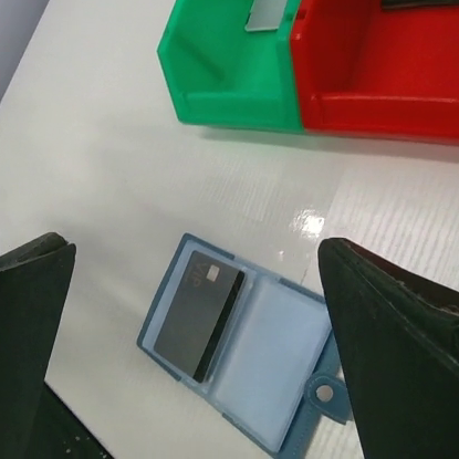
Q: How far does the TCP still need to travel forward to reach the level of the dark credit card at (200, 309)? (Unit: cm)
A: approx. 6.2cm
